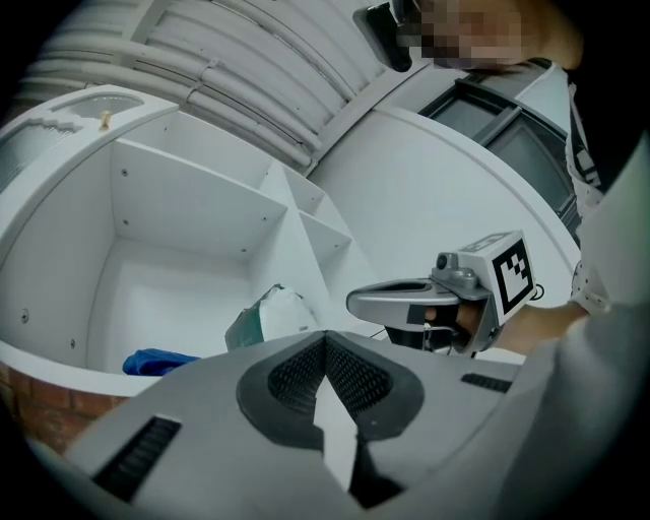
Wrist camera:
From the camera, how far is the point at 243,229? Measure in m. Approx. 0.345 m
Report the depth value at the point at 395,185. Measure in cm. Approx. 82.5 cm
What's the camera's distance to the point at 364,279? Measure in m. Approx. 0.497 m
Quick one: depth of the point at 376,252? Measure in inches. Approx. 33.2 in
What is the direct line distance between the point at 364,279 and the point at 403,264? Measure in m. Approx. 0.360 m
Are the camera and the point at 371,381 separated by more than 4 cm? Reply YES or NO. YES
